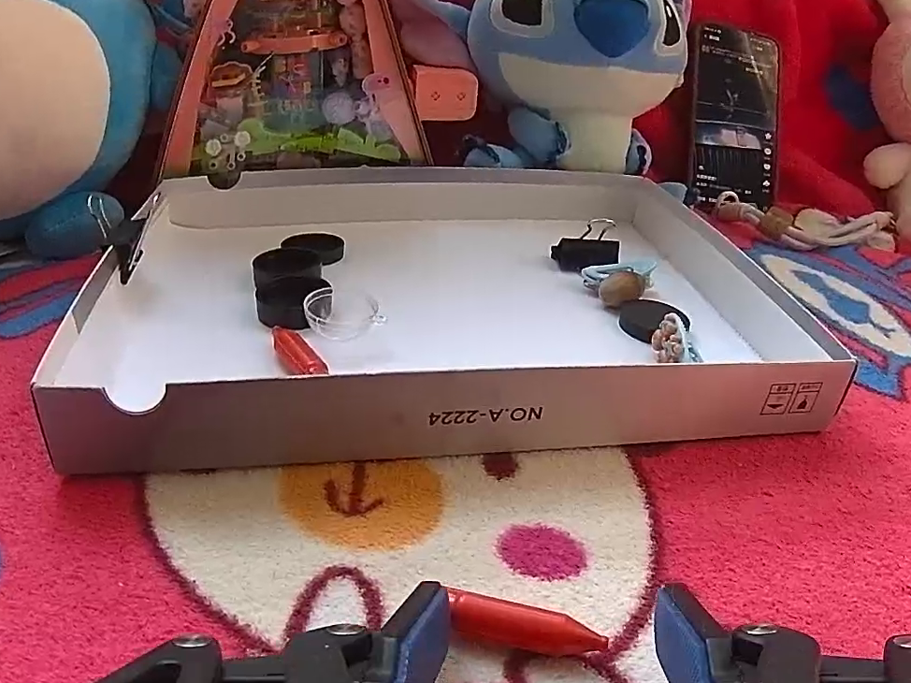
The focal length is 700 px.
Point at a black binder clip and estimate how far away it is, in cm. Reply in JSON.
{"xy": [584, 251], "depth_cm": 36.8}
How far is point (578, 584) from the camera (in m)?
0.20
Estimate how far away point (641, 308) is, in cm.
33.2
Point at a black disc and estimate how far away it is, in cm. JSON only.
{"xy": [641, 318], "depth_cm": 32.5}
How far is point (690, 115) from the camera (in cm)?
51.6
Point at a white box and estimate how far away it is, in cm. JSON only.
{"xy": [448, 276], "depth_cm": 34.6}
